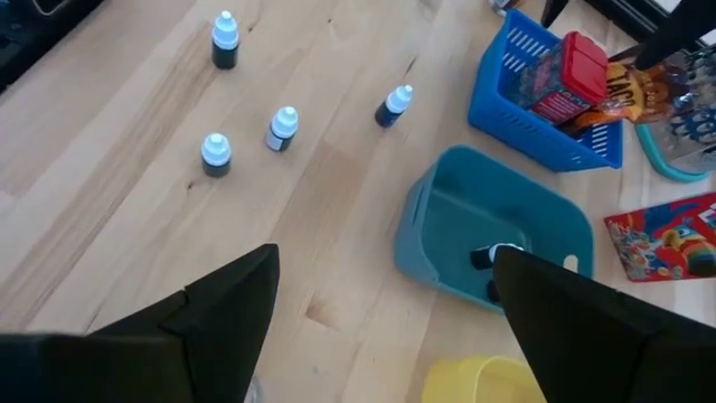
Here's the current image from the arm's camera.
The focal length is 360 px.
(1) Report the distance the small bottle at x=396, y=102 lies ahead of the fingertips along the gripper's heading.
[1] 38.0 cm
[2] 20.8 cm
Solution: [2] 20.8 cm
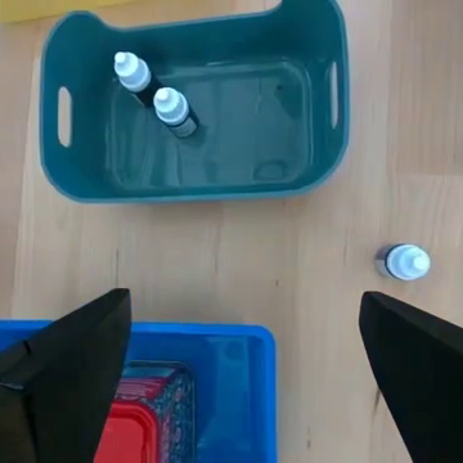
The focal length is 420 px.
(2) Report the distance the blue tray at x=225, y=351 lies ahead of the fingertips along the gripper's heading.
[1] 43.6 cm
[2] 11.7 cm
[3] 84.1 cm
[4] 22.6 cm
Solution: [2] 11.7 cm
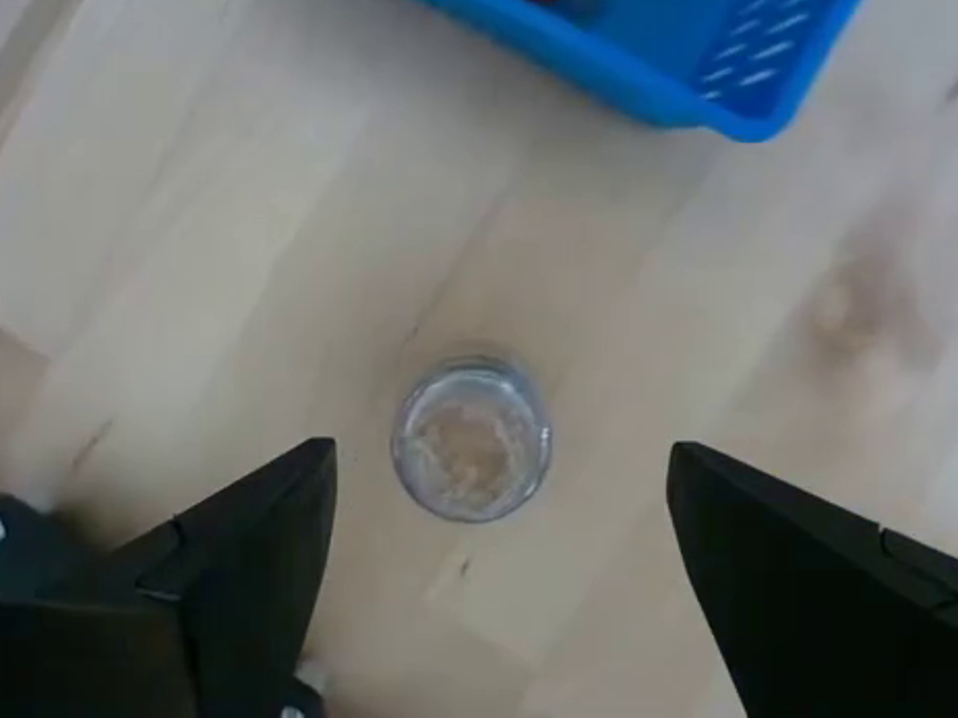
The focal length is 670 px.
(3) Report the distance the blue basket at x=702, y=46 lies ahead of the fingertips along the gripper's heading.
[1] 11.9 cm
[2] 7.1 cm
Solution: [1] 11.9 cm
